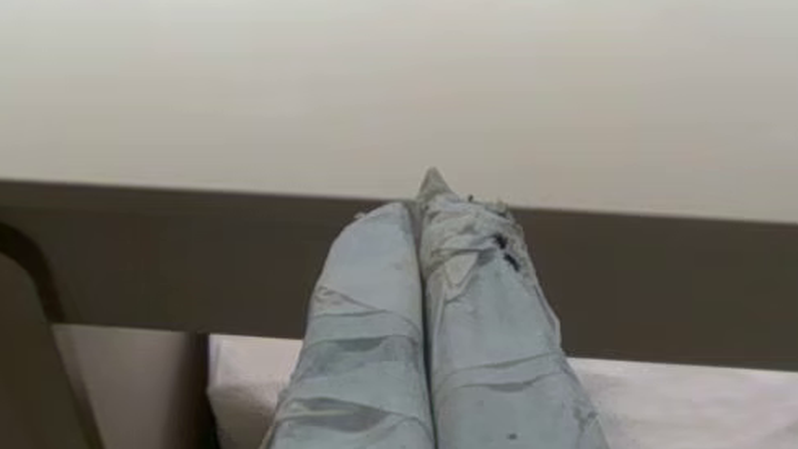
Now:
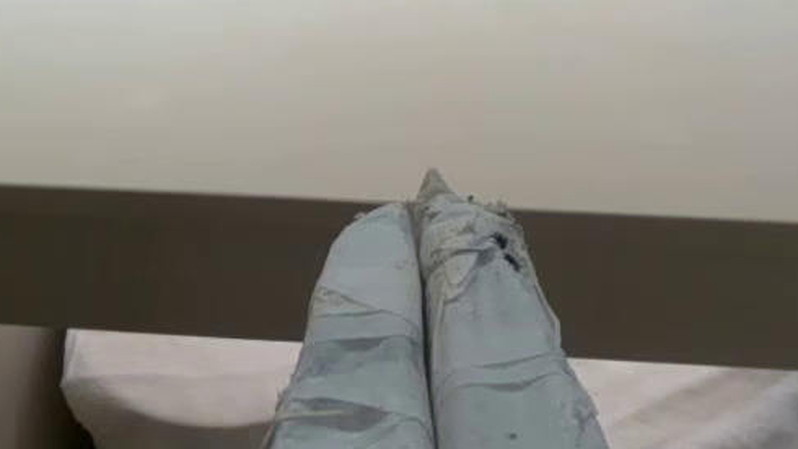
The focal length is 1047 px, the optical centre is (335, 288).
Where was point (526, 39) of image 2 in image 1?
[748, 46]
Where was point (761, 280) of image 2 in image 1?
out of view
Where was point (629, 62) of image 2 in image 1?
out of view
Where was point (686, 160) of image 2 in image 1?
out of view
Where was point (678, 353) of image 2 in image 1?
out of view
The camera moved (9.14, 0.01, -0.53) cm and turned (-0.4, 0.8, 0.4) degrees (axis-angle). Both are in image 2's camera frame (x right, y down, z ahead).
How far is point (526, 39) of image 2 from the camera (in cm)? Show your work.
Same point in image 1: (748, 46)
Lens distortion: small
With the camera's turn undone = (748, 46) rotated by (0.4, -0.8, -0.4) degrees = (730, 37)
Parallax in x = 730 - 526 = 204 px
Pixels from centre = 730 - 335 = 395 px
Depth = (focal length * move right - pixels from centre * move ahead) / parallax = (1047 * 9.14 - 395 * (-0.53)) / 204 = (9569.58 - (-209.35)) / 204 = 9778.93 / 204 = 47.9 cm
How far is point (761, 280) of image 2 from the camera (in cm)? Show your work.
Same point in image 1: out of view, so can't triangulate
Depth by eye ~ 41.0 cm
